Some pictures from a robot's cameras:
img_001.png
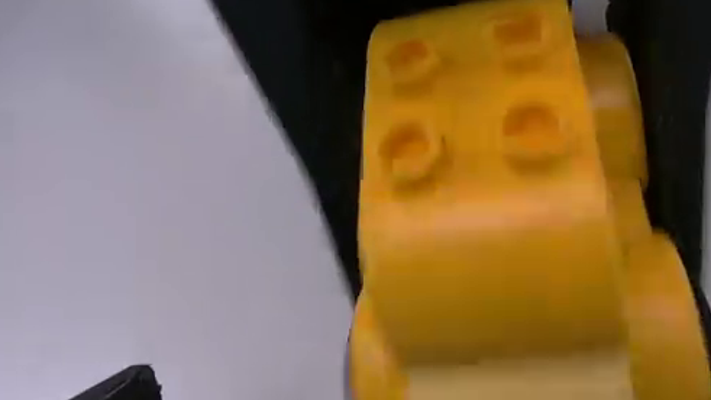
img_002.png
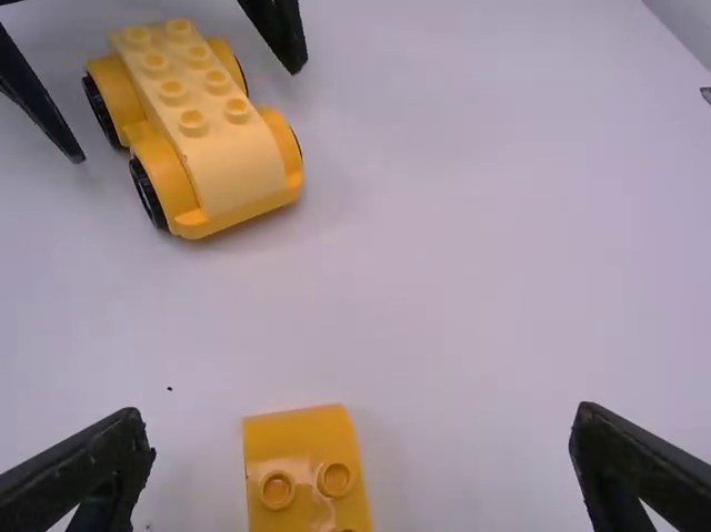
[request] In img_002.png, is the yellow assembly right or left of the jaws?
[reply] Left.
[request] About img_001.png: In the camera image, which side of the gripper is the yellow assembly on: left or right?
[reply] Right.
